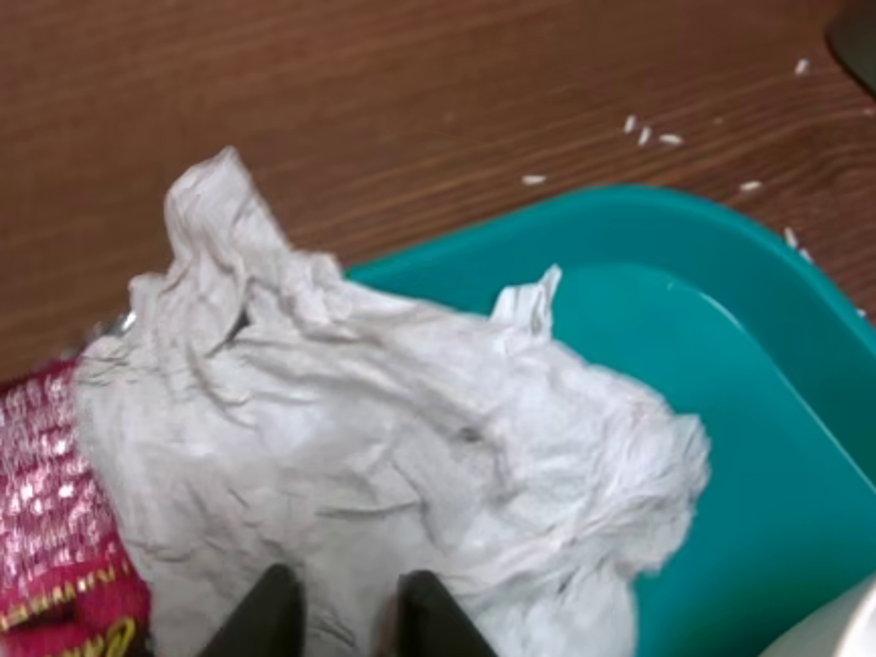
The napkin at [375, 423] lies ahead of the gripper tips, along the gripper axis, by 0.026 m.
